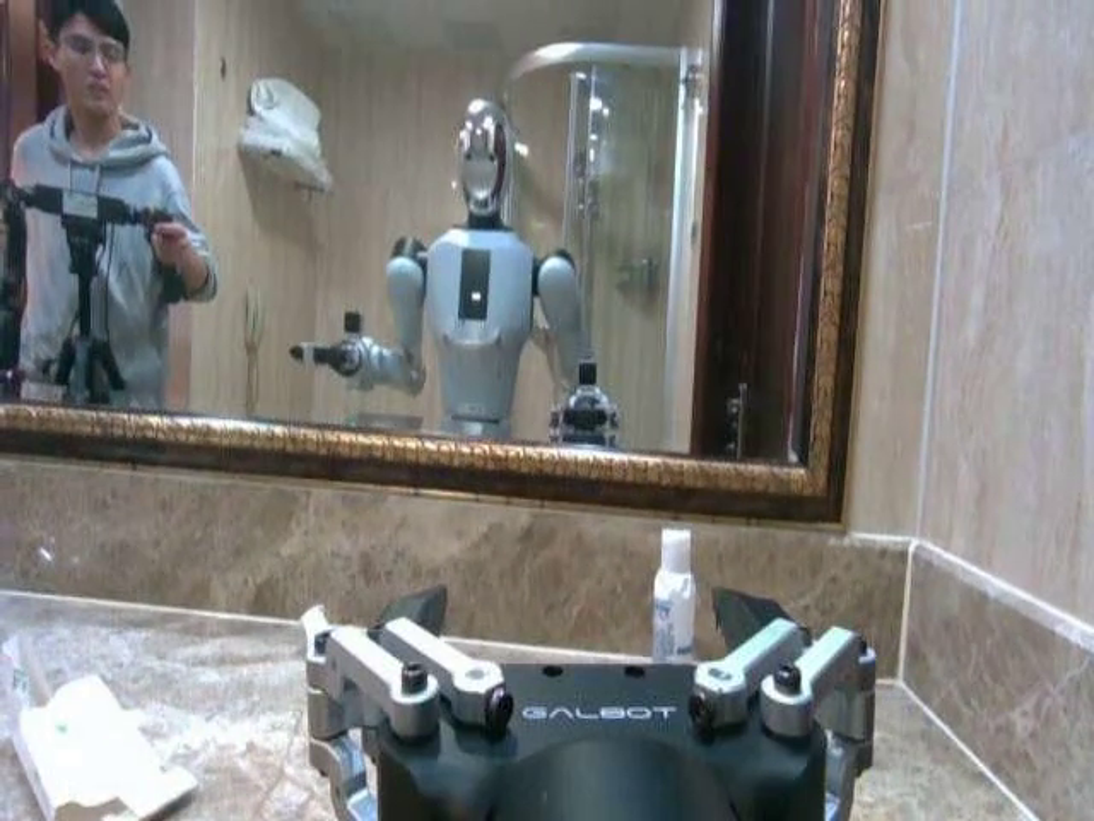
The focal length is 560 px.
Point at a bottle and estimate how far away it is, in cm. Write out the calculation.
Position in the image: (674, 590)
Edges: (653, 594), (694, 595)
Apparent size = sqrt((694 - 653)**2 + (595 - 594)**2) = 41 px
True size ~ 3.7 cm
Distance from the camera = focal length * true size / apparent size = 560 * 3.7 / 41 = 50.5 cm
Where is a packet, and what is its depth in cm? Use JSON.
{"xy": [96, 753], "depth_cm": 41.1}
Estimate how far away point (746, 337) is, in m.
1.26
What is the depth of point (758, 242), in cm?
122.8
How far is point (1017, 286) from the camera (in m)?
0.50
